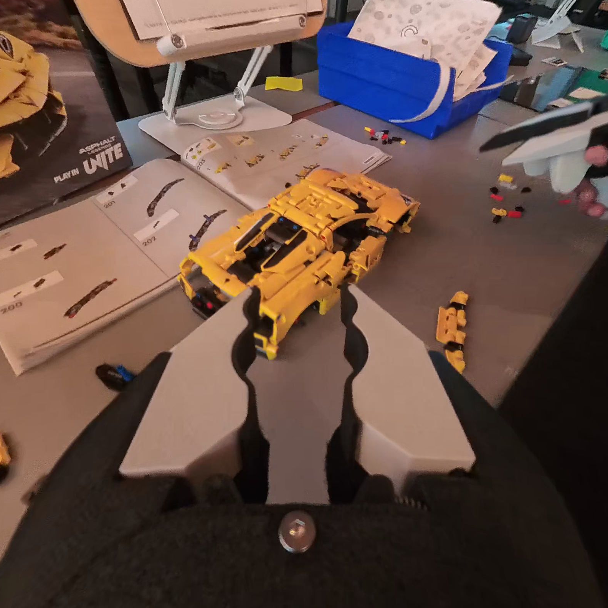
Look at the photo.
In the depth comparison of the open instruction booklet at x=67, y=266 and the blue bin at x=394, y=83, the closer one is the open instruction booklet.
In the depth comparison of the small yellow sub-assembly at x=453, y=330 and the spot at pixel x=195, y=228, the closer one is the small yellow sub-assembly at x=453, y=330.
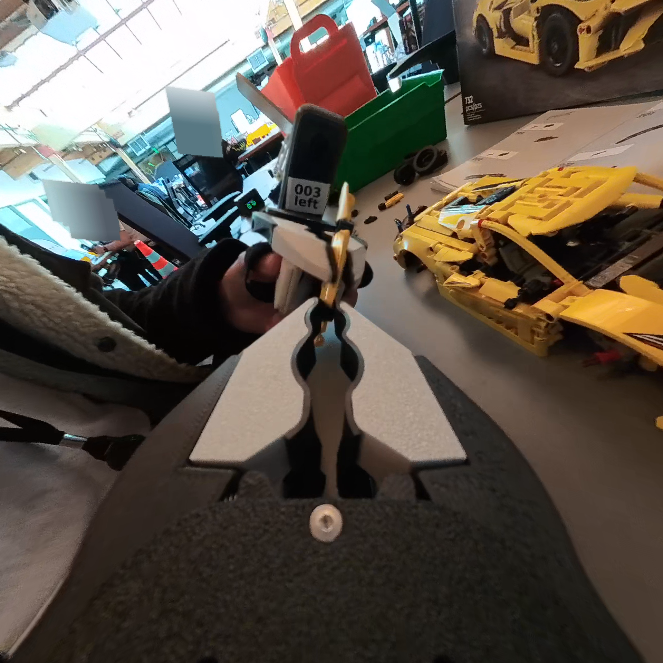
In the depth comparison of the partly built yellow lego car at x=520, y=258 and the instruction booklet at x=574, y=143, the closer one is the partly built yellow lego car.
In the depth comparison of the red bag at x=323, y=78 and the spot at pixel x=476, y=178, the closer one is the spot at pixel x=476, y=178.
